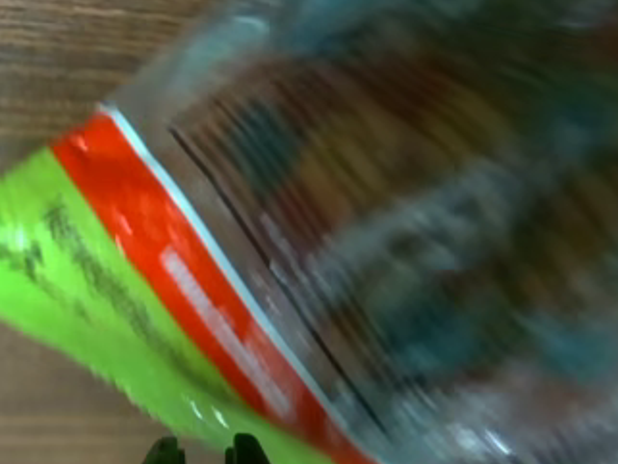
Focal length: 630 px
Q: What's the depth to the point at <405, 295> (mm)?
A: 109 mm
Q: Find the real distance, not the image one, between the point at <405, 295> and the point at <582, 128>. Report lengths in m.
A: 0.038 m
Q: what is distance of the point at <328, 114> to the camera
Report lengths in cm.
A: 9.4 cm
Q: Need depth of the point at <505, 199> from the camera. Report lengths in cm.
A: 10.8 cm
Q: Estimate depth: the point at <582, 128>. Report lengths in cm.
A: 10.7 cm
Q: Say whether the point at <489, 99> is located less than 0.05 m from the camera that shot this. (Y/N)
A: N
